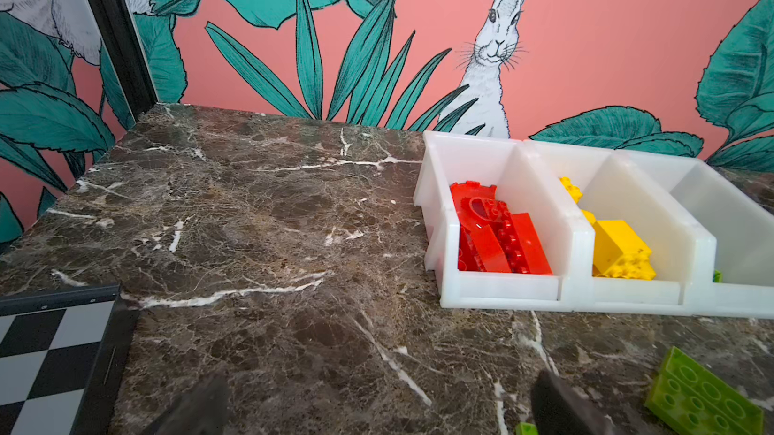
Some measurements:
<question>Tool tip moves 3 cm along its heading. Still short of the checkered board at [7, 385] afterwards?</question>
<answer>Yes.</answer>
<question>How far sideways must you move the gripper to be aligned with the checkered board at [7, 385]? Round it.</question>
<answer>Roughly 21 cm to the left for the checkered board at [7, 385].</answer>
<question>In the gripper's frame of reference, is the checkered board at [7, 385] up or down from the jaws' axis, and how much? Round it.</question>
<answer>The up/down move of the end effector in its own frame that lines it up with the checkered board at [7, 385] is 8 cm down.</answer>
